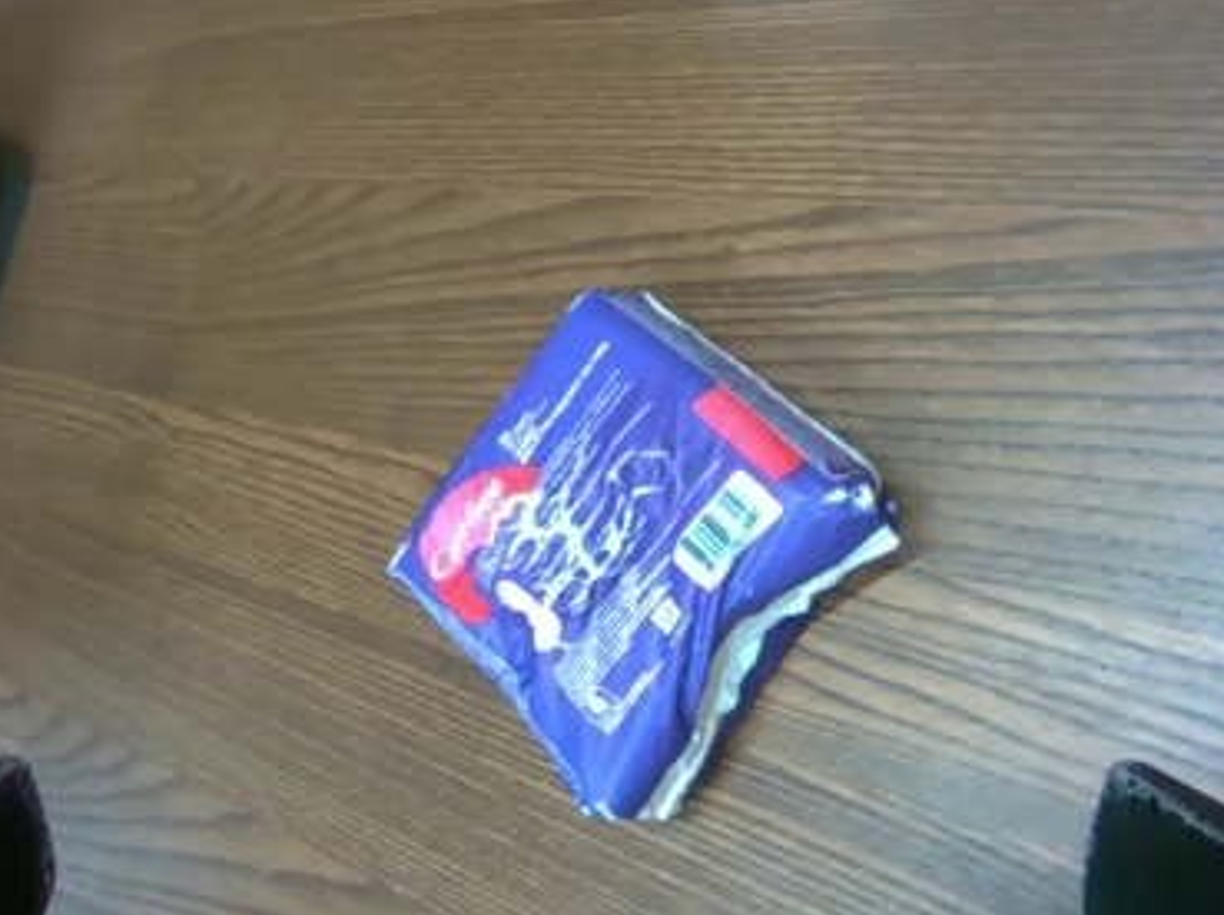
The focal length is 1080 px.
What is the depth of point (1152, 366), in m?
0.318
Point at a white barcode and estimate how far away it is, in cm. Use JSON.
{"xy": [744, 508], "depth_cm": 31.0}
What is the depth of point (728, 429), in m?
0.321
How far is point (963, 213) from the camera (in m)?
0.360
